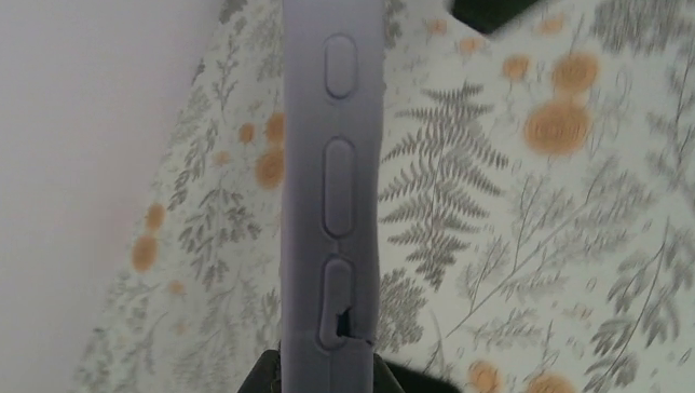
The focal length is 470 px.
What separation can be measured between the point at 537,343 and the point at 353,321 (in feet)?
0.896

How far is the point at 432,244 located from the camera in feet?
1.136

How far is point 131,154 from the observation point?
0.488 meters

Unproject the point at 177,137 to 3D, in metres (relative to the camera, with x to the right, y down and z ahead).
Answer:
(-0.191, -0.066, 0.514)

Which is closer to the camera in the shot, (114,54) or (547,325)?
(547,325)

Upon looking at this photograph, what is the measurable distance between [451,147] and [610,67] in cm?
11.4

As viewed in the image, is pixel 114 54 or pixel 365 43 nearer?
pixel 365 43

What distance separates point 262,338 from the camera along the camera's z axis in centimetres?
39.1

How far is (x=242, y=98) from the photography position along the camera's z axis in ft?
1.573

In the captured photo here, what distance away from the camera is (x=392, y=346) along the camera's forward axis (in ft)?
1.111

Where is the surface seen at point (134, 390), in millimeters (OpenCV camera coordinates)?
(-212, 193, 445)

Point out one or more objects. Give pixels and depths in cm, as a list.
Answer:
- lavender phone case [331,166]: 6.1 cm

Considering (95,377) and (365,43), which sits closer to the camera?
(365,43)

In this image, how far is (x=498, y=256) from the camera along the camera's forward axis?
0.323 m

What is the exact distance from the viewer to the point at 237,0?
525mm

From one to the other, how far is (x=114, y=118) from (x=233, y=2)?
0.189 m

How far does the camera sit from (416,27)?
403mm
